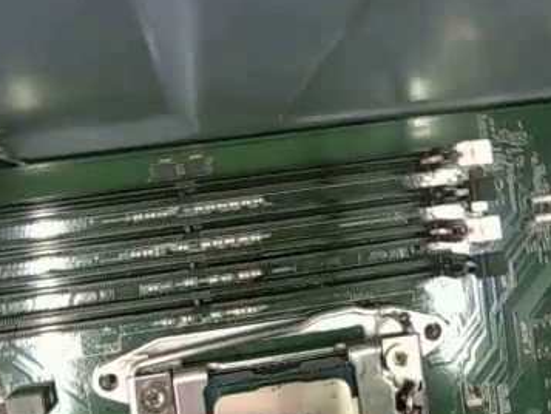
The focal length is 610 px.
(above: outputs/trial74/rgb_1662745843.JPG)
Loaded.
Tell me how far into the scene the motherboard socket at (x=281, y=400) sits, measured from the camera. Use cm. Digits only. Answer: 16.8
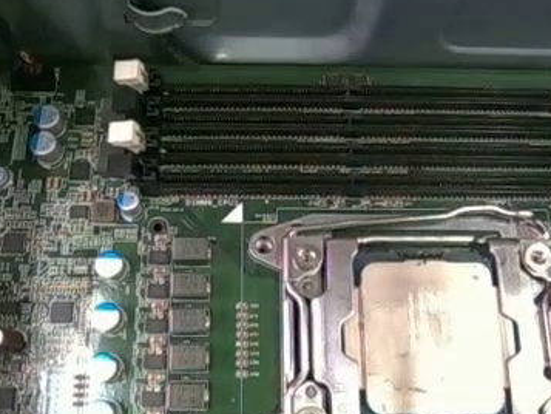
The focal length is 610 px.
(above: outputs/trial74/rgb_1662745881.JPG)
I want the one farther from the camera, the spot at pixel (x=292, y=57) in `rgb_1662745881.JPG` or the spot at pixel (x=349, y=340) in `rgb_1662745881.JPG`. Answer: spot at pixel (x=292, y=57) in `rgb_1662745881.JPG`
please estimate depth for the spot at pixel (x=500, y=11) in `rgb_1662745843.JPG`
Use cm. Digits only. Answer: 9.3
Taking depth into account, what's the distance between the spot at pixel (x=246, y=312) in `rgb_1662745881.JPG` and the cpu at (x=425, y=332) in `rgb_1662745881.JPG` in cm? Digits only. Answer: 5.2
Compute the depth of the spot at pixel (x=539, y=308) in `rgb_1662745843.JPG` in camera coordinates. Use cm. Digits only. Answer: 18.6
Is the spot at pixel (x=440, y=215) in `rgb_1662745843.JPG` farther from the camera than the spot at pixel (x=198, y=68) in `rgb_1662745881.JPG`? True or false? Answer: False
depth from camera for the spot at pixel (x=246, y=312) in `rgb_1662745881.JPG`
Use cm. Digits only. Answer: 18.1
